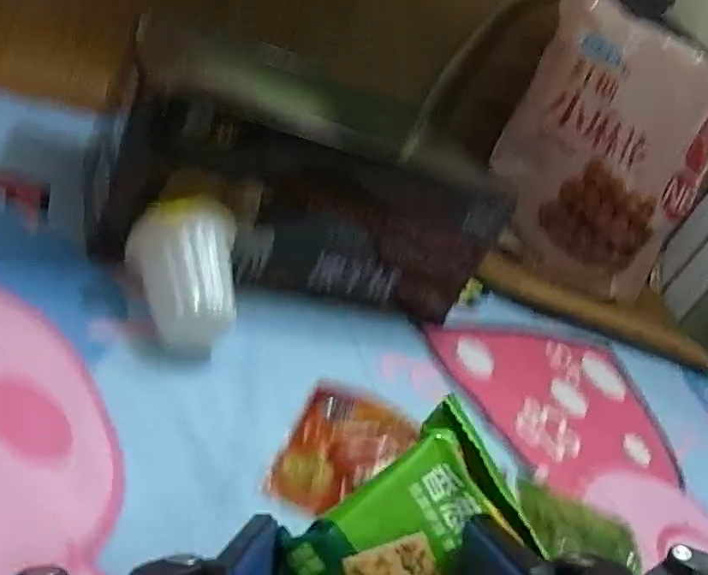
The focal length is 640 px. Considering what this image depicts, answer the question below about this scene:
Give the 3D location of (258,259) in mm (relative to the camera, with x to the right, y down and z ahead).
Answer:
(-44, -13, 292)

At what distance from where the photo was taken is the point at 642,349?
0.52 meters

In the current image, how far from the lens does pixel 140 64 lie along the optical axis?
0.795 feet

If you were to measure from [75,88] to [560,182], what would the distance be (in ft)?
1.19

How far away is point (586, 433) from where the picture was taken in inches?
13.69

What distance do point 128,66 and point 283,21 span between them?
0.619 ft

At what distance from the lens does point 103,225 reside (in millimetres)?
255

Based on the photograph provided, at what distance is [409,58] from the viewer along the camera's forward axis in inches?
18.82

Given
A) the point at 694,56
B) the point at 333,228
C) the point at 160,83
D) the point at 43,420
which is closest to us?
the point at 43,420

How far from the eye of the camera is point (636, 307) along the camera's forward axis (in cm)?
57.8

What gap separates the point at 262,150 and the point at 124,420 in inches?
4.82

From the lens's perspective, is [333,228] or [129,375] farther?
[333,228]

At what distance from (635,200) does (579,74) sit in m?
0.12

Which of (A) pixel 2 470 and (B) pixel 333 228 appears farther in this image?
(B) pixel 333 228

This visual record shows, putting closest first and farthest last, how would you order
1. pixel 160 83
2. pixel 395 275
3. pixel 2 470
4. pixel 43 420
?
pixel 2 470 → pixel 43 420 → pixel 160 83 → pixel 395 275

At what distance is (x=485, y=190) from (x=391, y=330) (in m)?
0.09

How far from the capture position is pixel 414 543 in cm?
14.1

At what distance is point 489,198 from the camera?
32.3cm

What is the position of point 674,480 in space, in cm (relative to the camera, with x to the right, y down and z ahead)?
(20.6, 11.9, 35.8)

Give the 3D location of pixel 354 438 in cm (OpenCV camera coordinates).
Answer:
(0.0, 5.8, 24.1)

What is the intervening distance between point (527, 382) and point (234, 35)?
30.5 cm

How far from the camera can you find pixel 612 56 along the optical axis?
453 millimetres

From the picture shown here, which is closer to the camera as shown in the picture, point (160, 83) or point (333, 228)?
point (160, 83)
